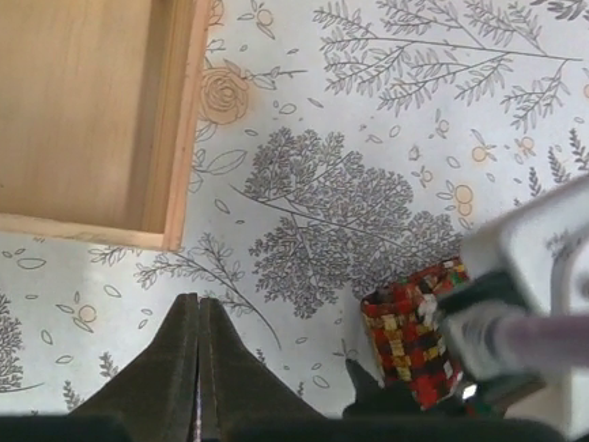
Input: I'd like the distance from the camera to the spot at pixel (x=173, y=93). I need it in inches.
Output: 8.9 in
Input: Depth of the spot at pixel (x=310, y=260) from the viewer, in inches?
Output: 11.2 in
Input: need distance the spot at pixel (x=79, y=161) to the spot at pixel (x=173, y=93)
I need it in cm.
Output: 5.0 cm
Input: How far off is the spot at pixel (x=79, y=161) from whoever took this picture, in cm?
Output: 23.6 cm
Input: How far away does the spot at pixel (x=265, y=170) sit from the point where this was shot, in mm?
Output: 276 mm
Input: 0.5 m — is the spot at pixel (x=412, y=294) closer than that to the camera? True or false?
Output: true
